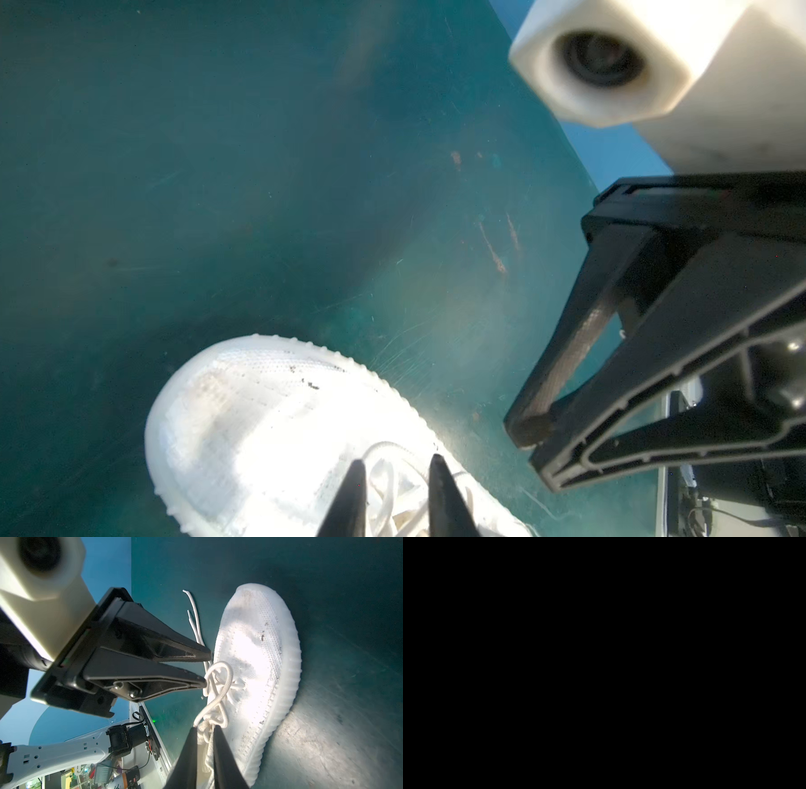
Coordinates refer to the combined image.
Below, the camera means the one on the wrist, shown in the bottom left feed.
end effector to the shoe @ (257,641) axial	60 millimeters
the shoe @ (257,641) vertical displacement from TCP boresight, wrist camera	Up 36 millimeters
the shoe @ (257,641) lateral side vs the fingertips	Right
